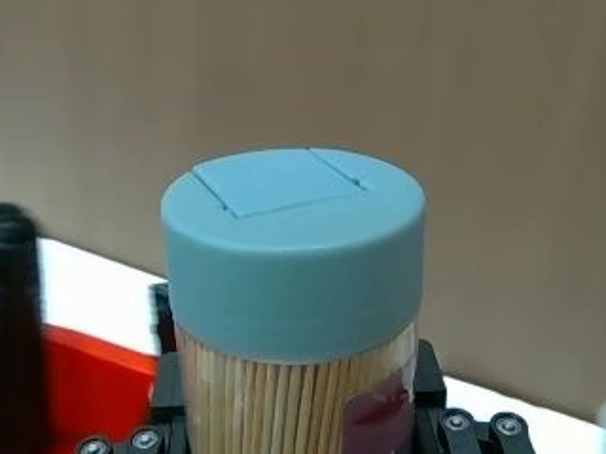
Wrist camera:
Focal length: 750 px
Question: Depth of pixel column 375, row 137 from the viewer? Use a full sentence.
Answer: In camera coordinates, pixel column 375, row 137 has a depth of 50.2 cm.

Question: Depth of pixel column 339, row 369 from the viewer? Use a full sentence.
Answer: In camera coordinates, pixel column 339, row 369 has a depth of 11.8 cm.

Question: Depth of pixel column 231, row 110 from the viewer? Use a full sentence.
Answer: In camera coordinates, pixel column 231, row 110 has a depth of 53.7 cm.

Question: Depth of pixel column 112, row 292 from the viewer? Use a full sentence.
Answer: In camera coordinates, pixel column 112, row 292 has a depth of 61.2 cm.

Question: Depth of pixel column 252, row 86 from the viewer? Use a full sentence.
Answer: In camera coordinates, pixel column 252, row 86 has a depth of 52.1 cm.

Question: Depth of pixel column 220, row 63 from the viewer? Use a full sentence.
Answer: In camera coordinates, pixel column 220, row 63 has a depth of 52.3 cm.

